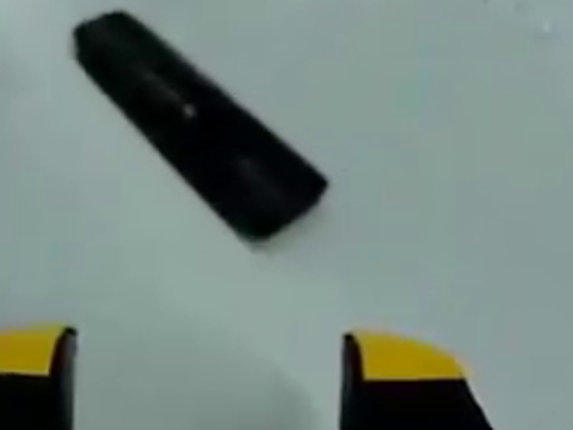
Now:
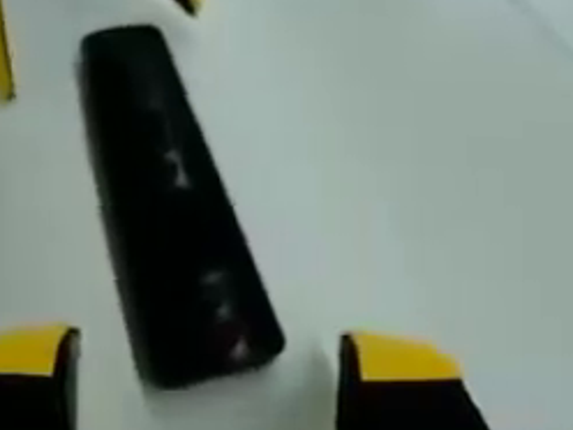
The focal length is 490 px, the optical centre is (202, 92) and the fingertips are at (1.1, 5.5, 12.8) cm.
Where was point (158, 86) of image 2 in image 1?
[140, 51]
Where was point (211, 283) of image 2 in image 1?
[245, 166]
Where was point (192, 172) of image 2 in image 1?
[196, 101]
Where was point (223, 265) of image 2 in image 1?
[248, 155]
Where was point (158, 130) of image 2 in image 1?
[157, 80]
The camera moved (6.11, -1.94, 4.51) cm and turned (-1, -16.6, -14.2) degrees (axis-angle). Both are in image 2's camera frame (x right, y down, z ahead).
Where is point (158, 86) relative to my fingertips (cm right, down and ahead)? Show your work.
Same point in image 1: (140, 51)
Lens distortion: small
Corrected for the turn = (140, 51) rotated by (1, 16.6, 14.2) degrees = (295, 46)
Parallax in x = 295 - 158 = 137 px
Pixels from centre = 295 - 202 = 93 px
Depth = (focal length * move right - pixels from centre * move ahead) / parallax = (490 * 6.11 - 93 * 4.51) / 137 = (2993.9 - 419.43) / 137 = 2574.47 / 137 = 18.8 cm
Right of the camera = (x - centre x) * depth / focal length = (158 - 202) * 18.8 / 490 = -1.7 cm
Down from the camera = (y - centre y) * depth / focal length = (86 - 92) * 18.8 / 490 = -0.2 cm
From the fingertips = (right, down, depth) - fingertips = (-1.7, -0.2, 18.8) - (1.1, 5.5, 12.8) = (-2.8, -5.7, 6.0) cm
Would closing now pinch that exact spot? no
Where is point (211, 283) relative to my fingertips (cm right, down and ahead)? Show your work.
Same point in image 1: (245, 166)
Lens distortion: small
Corrected for the turn = (245, 166) rotated by (1, 16.6, 14.2) degrees = (374, 189)
Parallax in x = 374 - 211 = 163 px
Pixels from centre = 374 - 202 = 172 px
Depth = (focal length * move right - pixels from centre * move ahead) / parallax = (490 * 6.11 - 172 * 4.51) / 163 = (2993.9 - 775.72) / 163 = 2218.18 / 163 = 13.6 cm
Right of the camera: about 0.3 cm
Down from the camera: about 5.6 cm
From the fingertips = (right, down, depth) - fingertips = (0.3, 5.6, 13.6) - (1.1, 5.5, 12.8) = (-0.8, 0.1, 0.8) cm
Would closing now pinch that exact spot? maybe
